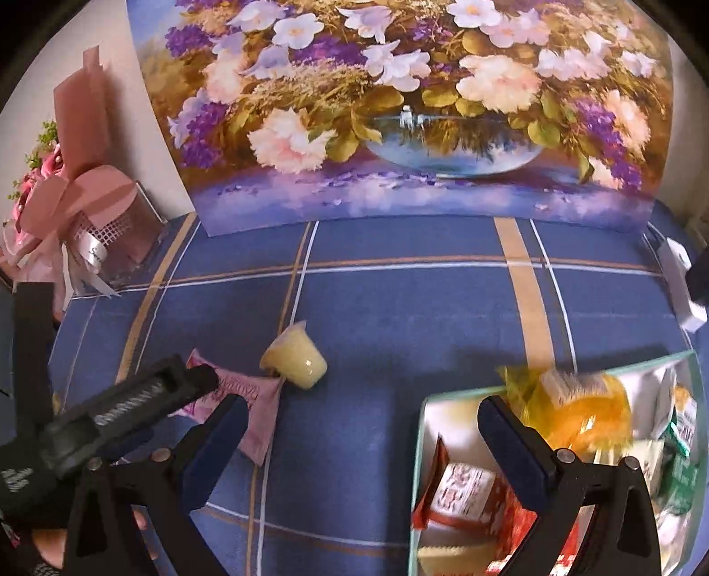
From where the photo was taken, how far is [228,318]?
0.251m

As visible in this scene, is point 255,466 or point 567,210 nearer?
point 255,466

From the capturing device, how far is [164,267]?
0.332m

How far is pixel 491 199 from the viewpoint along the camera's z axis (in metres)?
0.249

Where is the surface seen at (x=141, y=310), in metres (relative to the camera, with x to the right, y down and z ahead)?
(-0.289, 0.022, 0.293)

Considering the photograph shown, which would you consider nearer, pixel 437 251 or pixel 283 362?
pixel 283 362

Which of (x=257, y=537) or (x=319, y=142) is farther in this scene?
(x=319, y=142)

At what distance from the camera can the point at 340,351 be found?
0.686 feet

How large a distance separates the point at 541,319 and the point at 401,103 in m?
0.218

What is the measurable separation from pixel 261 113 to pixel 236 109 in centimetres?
3.0

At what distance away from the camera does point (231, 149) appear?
0.813ft

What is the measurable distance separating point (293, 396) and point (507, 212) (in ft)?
0.893

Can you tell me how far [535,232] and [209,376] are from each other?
315 millimetres

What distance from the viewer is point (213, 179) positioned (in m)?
0.274

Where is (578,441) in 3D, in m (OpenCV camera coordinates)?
(0.116, 0.076, 0.090)

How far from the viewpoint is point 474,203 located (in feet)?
0.843

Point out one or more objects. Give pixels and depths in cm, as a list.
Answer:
- packet (257,412): 16.6 cm

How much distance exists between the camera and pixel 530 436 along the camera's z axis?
0.214ft
